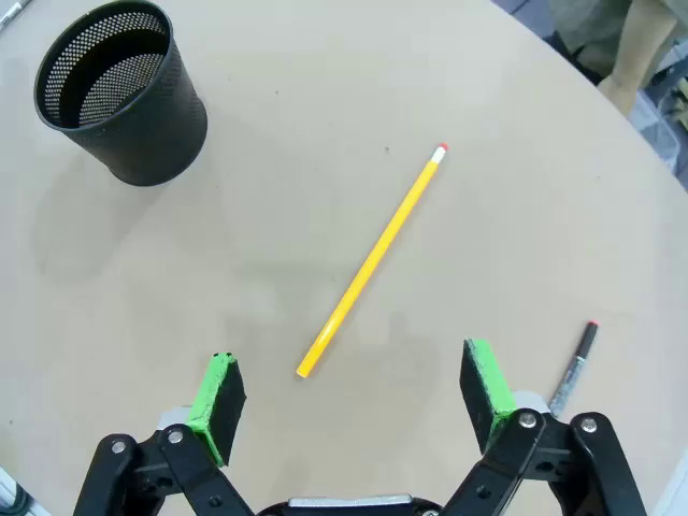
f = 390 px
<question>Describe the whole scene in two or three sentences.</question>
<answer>A gripper with two black fingers edged in bright green reaches over a pale, round-edged table. A yellow pencil lies diagonally in the middle, with a black mesh cup at the upper left and a dark-capped pen or marker at the right, partly behind the gripper. Beyond the table's edge at the upper right, part of a person can be seen.</answer>
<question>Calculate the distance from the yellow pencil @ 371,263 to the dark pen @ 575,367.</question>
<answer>18.6 cm</answer>
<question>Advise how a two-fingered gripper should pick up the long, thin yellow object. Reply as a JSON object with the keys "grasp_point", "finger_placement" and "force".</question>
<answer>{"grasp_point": "near the middle of its length, so it stays balanced", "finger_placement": "one finger on each long side, closing across its narrow width", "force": "gentle but firm enough to stop it slipping or rotating"}</answer>
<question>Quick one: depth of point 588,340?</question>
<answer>26.8 cm</answer>
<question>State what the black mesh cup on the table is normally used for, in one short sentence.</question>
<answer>It is normally used to hold pens, pencils and other small desk items.</answer>
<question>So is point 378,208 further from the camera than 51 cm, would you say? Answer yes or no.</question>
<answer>no</answer>
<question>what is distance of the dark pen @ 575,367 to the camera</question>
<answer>26.6 cm</answer>
